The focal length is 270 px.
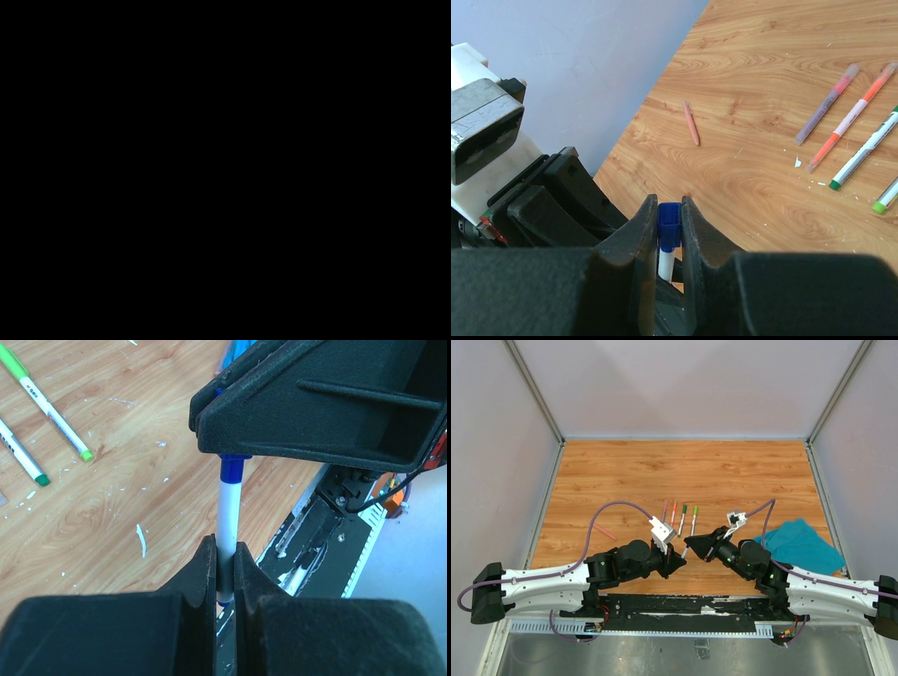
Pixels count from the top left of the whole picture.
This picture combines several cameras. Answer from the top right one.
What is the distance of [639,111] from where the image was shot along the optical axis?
0.71 m

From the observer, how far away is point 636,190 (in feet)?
1.81

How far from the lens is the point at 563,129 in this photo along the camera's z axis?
0.69 meters

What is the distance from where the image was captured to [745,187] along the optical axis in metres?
0.37

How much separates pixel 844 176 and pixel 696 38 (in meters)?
0.53

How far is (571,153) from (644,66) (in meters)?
0.63

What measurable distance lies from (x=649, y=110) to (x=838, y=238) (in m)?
0.51

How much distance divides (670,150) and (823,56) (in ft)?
0.96

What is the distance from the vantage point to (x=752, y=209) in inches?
13.76

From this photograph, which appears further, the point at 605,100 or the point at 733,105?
the point at 605,100

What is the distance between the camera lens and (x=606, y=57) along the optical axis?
0.69m

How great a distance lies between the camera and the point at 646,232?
0.10 m

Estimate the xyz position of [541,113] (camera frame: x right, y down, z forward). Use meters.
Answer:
(-0.319, -0.127, 0.656)

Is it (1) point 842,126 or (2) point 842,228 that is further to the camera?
(1) point 842,126

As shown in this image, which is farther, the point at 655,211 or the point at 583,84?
the point at 583,84

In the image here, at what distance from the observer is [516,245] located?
15.5 centimetres

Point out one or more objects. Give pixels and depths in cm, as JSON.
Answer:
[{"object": "dark blue pen cap", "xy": [669, 225], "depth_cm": 12.6}]

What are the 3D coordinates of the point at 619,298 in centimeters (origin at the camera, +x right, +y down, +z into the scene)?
(-1.0, 2.5, 5.2)
